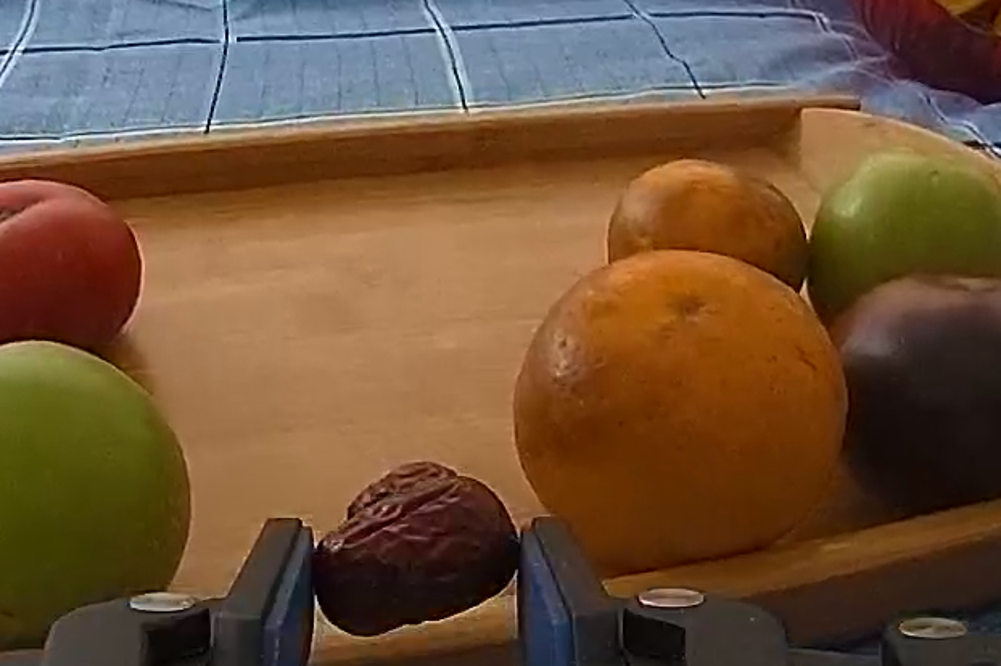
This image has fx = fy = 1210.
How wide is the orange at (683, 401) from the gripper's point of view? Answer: approximately 6.5 centimeters
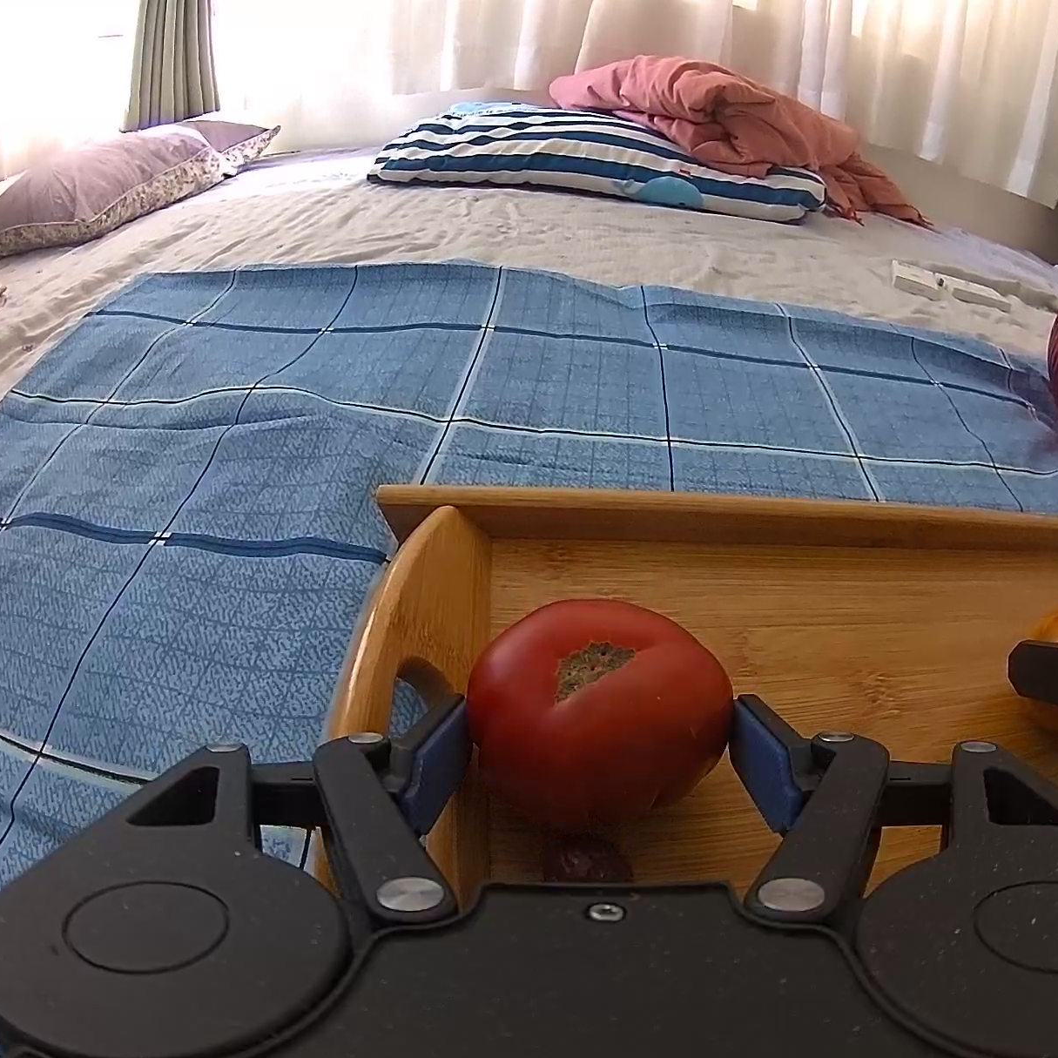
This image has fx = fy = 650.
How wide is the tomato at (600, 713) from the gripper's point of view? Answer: approximately 5.9 centimeters
